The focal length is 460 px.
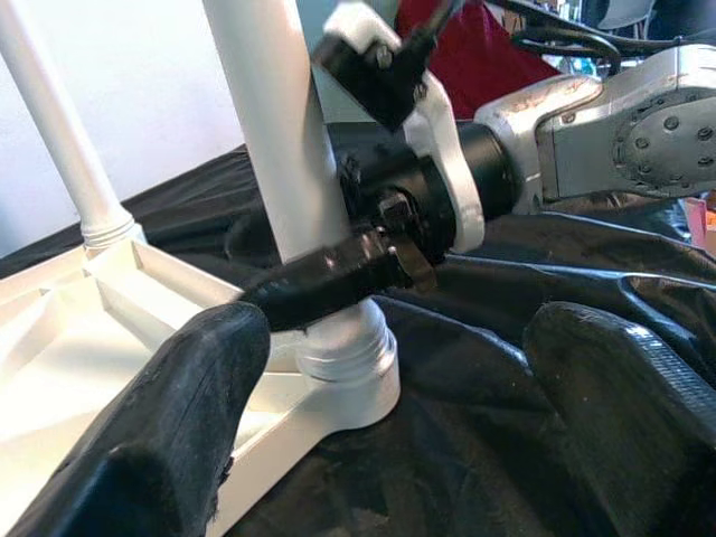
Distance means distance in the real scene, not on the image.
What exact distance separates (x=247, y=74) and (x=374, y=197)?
0.220 ft

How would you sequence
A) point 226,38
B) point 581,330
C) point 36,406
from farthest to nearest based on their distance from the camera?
point 36,406
point 226,38
point 581,330

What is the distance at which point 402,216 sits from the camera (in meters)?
0.183

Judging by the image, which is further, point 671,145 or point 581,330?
point 671,145

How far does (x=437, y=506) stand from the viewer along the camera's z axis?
0.588 feet

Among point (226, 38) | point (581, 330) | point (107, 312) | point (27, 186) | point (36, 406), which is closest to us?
point (581, 330)

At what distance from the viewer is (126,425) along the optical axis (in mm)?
59

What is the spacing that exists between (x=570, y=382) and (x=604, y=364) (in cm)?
1.1

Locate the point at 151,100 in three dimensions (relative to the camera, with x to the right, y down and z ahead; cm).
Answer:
(-30.5, -24.3, 64.8)

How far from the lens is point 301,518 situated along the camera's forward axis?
0.617 feet

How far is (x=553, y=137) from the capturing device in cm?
19.3

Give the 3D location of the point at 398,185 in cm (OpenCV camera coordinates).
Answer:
(1.4, -3.4, 18.5)

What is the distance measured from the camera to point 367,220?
0.197 metres

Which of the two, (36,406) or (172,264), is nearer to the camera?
(36,406)

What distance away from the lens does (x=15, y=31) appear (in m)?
0.310

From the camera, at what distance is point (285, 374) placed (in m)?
0.229

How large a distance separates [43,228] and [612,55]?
0.582m

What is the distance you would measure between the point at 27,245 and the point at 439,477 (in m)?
0.530

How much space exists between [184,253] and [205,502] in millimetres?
387

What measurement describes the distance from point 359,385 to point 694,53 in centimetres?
19.2

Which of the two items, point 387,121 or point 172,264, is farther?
point 172,264

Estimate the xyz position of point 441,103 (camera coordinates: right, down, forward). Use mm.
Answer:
(29, -63, 173)

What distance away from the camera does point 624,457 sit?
0.071 meters
